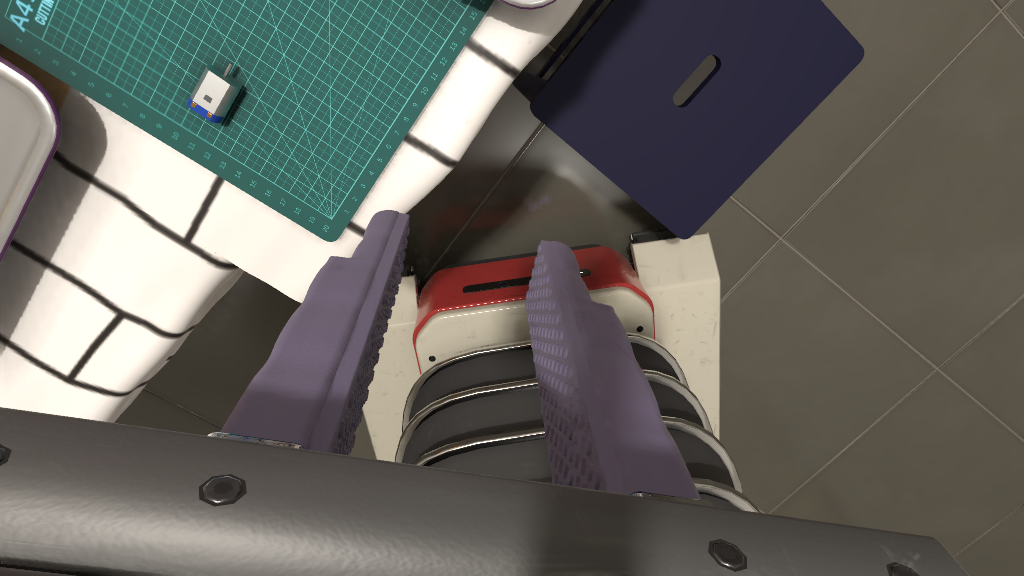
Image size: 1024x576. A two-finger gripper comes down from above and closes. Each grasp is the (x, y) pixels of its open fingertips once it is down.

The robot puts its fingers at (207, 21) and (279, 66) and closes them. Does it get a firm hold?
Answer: No

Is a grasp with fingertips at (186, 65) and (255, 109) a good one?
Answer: Yes

